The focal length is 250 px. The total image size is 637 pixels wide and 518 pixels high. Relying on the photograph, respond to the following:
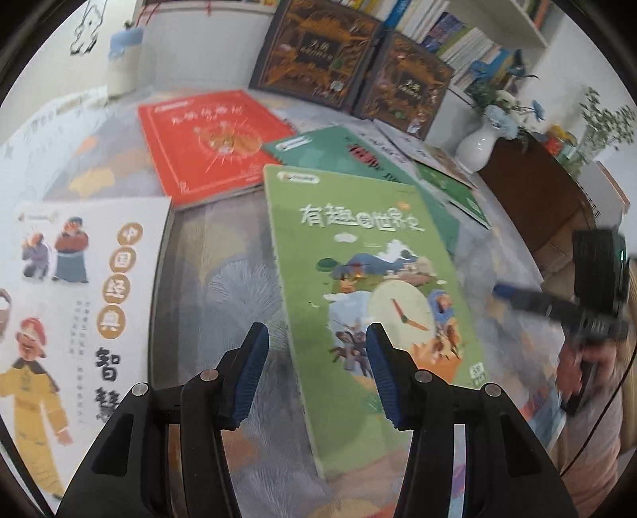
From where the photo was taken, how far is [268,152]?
21.6 centimetres

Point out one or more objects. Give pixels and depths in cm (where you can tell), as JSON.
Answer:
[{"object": "white picture book", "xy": [76, 303]}, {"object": "teal book", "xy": [342, 155], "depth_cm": 25.6}, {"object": "red book", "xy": [207, 140], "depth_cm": 20.2}]

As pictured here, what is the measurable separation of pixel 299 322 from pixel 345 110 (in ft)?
1.522

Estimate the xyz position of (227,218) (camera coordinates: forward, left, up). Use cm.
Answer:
(17.4, 6.7, 3.6)

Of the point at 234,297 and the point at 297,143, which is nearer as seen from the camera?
the point at 234,297

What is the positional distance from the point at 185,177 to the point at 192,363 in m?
0.141

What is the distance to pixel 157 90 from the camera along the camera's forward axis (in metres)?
0.282

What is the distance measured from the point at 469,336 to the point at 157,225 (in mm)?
249

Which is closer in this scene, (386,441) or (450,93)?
(386,441)

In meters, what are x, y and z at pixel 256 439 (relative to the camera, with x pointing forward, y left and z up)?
(0.102, 0.031, -0.090)

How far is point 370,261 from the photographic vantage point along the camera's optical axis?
17.1cm

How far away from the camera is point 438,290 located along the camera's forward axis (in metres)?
0.184

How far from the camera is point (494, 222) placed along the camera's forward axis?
380mm

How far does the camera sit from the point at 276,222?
0.159 m

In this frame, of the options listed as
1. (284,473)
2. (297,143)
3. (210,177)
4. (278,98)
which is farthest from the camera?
(278,98)

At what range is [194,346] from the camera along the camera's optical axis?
118mm

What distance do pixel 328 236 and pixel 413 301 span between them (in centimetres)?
7.8

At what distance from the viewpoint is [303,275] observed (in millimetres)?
149
